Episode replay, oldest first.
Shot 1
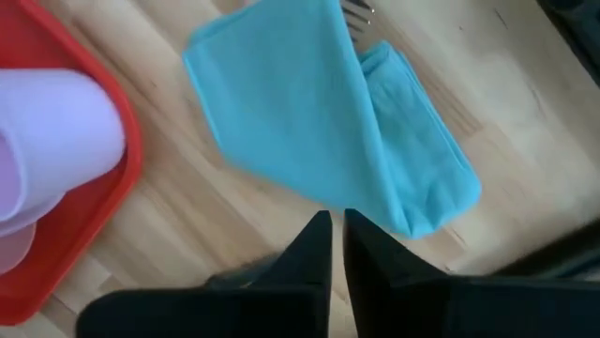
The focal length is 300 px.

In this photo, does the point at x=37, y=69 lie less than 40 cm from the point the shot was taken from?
Yes.
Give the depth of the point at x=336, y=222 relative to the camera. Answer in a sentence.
Relative to the camera, the point at x=336, y=222 sits at a depth of 9.3 cm.
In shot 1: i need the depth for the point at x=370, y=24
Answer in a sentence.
The point at x=370, y=24 is at a depth of 19.2 cm.
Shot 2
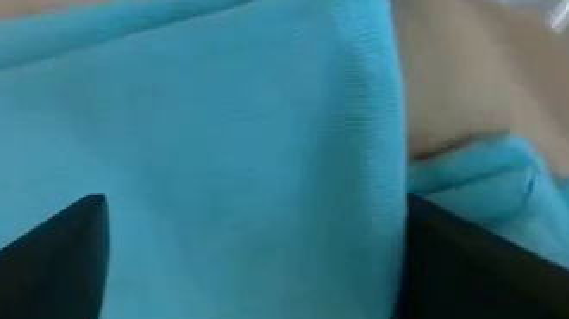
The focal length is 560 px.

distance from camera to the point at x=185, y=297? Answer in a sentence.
From where the picture was taken, the point at x=185, y=297 is about 12.6 cm away.
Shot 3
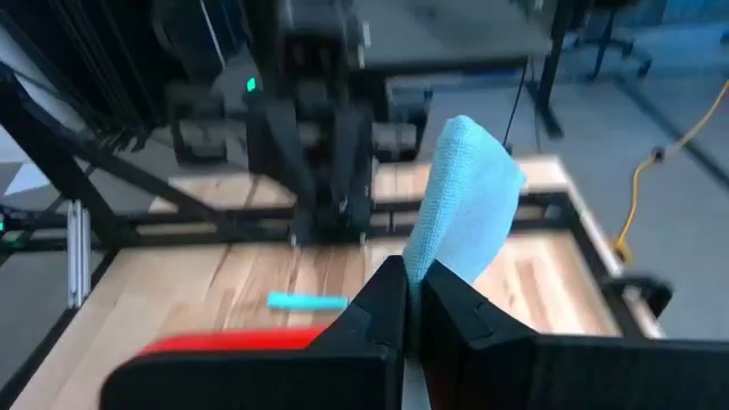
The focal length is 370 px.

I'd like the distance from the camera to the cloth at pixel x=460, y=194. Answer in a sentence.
The image puts the cloth at pixel x=460, y=194 at a depth of 10.5 cm.
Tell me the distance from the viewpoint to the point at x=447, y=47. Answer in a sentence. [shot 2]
Looking through the camera, the point at x=447, y=47 is about 11.0 cm away.
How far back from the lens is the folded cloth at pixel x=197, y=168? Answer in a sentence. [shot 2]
Looking through the camera, the folded cloth at pixel x=197, y=168 is about 11.4 cm away.
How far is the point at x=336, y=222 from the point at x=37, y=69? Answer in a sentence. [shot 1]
The distance separating the point at x=336, y=222 and the point at x=37, y=69 is roughly 22.3 cm.
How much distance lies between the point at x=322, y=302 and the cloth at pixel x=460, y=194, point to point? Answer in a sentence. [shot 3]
The straight-line distance between the point at x=322, y=302 and the cloth at pixel x=460, y=194 is 42.8 cm.
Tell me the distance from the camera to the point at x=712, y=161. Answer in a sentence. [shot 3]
The point at x=712, y=161 is at a depth of 197.2 cm.
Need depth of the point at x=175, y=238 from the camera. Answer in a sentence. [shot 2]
In camera coordinates, the point at x=175, y=238 has a depth of 12.1 cm.
